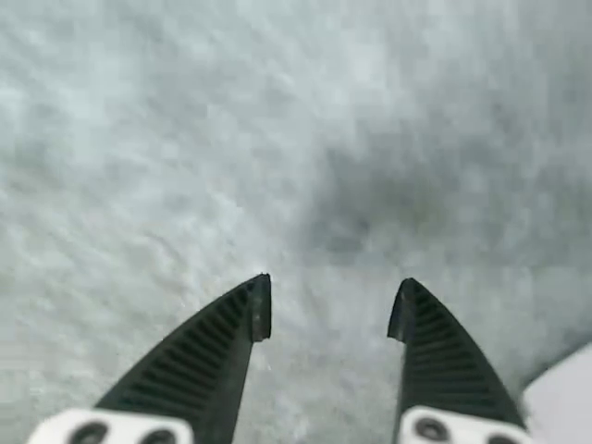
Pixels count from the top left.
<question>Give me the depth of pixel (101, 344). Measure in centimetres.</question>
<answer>Depth: 15.3 centimetres.</answer>
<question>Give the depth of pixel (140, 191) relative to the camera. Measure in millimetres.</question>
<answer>Close to 124 millimetres.</answer>
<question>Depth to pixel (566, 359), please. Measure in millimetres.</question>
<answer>Approximately 147 millimetres.</answer>
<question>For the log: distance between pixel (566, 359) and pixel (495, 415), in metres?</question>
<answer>Looks like 0.089 metres.</answer>
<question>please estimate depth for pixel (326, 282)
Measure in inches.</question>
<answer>About 5.4 inches from the camera.</answer>
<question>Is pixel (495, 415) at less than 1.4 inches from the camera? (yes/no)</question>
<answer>No</answer>
